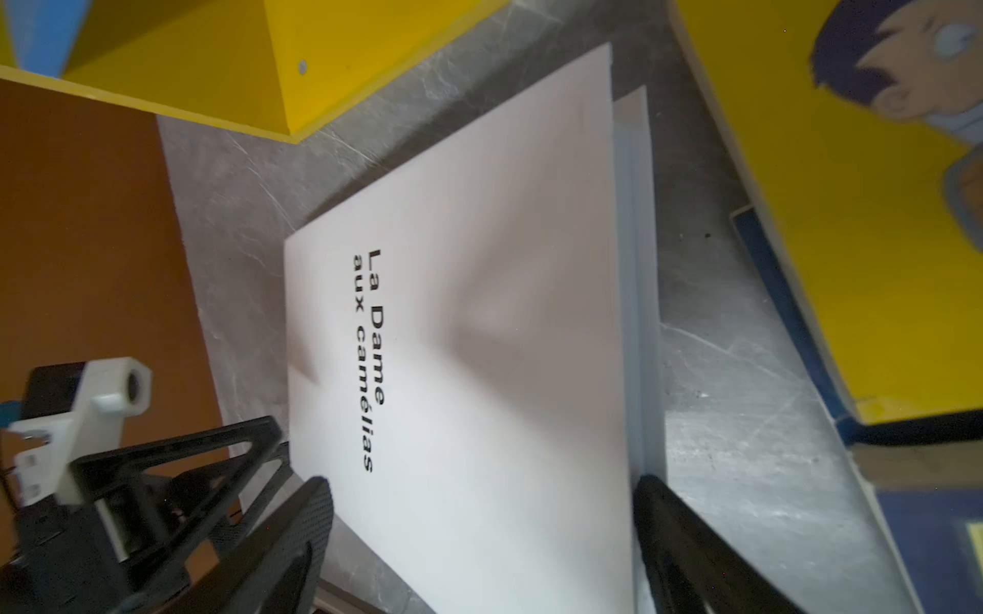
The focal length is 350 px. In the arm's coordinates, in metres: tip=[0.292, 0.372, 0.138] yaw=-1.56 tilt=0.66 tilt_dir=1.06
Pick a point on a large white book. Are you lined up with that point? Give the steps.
Large white book: pixel (476, 385)
Where the gripper would land if it went straight down: (512, 454)
Offset right in the image: about -0.019 m
Offset up in the image: about 0.016 m
Image right, in the arm's axes = (cos(yaw), sin(yaw)) = (cos(-1.56), sin(-1.56)) = (0.011, -1.000)
Image up, in the arm's axes = (-sin(yaw), cos(yaw)) = (1.000, 0.011)
Move = offset right * image right + offset up * image up = -0.019 * (0.011, -1.000) + 0.016 * (1.000, 0.011) = (0.016, 0.019) m
New position = tip + move = (0.292, 0.372) + (0.016, 0.019) = (0.308, 0.391) m
Distance to move = sqrt(0.016^2 + 0.019^2) = 0.025 m
Lined up (within 0.02 m)? 0.025 >= 0.02, so no
